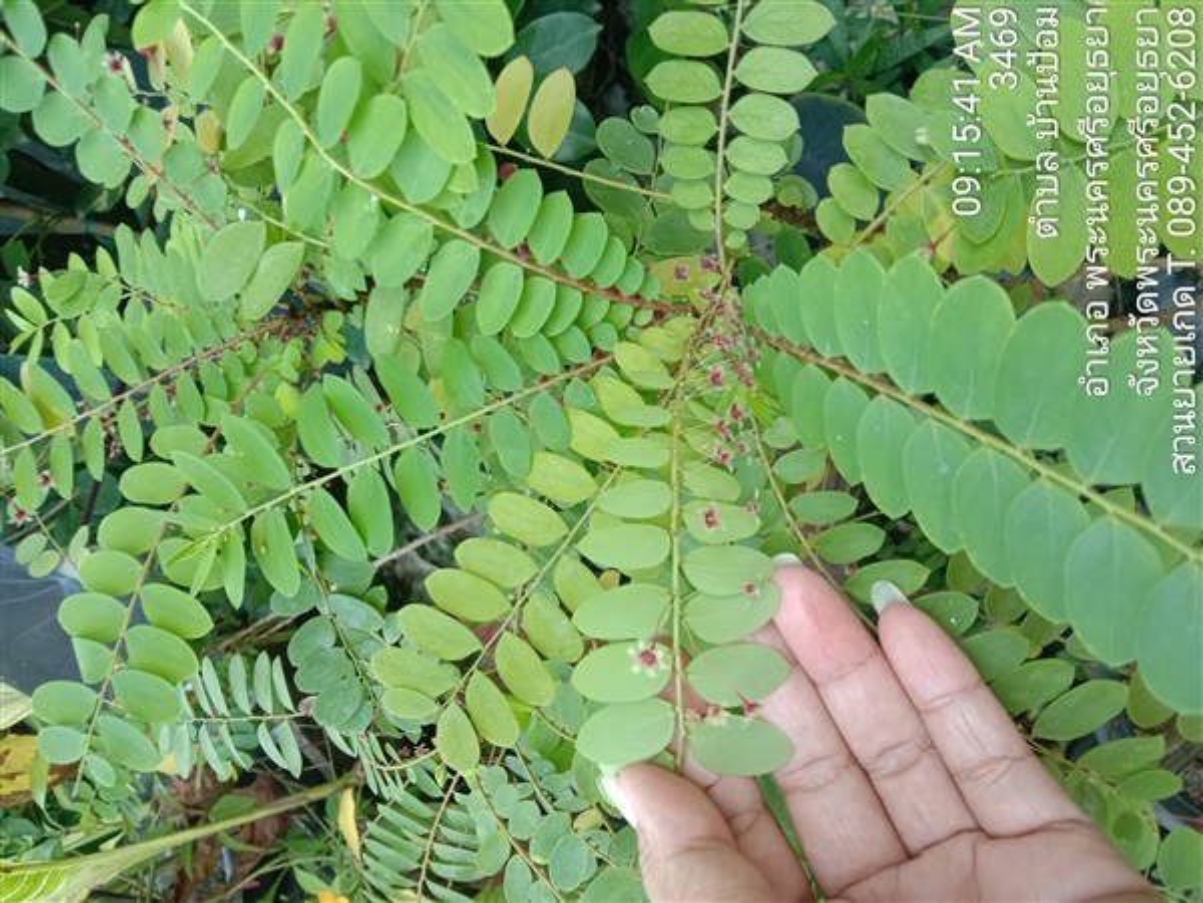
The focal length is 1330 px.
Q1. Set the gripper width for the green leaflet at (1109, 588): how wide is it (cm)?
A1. 2.6

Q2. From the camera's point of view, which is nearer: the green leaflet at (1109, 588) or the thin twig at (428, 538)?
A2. green leaflet

